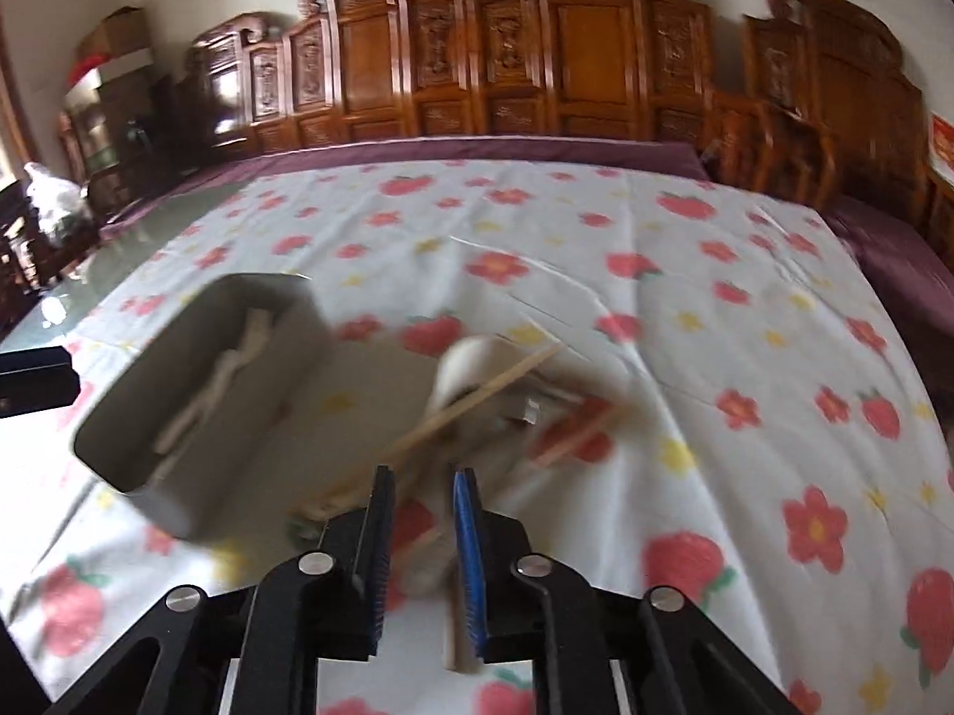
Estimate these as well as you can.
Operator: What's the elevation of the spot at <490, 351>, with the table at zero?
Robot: It's 3 cm up.
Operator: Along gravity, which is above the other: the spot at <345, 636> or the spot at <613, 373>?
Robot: The spot at <345, 636> is higher.
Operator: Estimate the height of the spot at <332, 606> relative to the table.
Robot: It's 13 cm up.
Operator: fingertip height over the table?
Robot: I'd estimate 9 cm.
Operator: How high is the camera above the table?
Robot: It's 21 cm up.
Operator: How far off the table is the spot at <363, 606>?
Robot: It's 13 cm up.
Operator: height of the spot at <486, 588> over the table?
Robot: It's 12 cm up.
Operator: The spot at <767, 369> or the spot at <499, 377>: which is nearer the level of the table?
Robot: It's the spot at <767, 369>.
